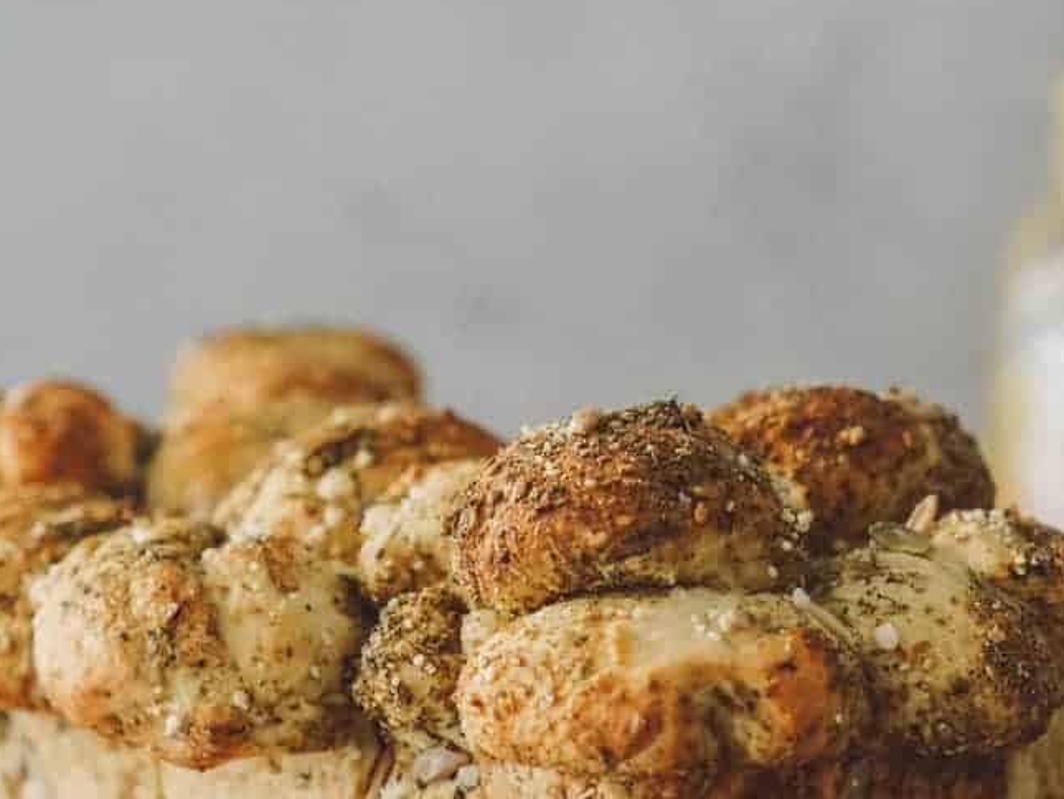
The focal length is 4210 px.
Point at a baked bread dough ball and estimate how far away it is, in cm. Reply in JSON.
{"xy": [657, 684], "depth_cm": 63.1}
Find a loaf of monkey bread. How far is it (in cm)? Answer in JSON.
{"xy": [446, 742], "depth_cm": 67.8}
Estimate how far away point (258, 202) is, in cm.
118.0
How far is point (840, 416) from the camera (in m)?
0.682
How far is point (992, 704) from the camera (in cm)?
65.5
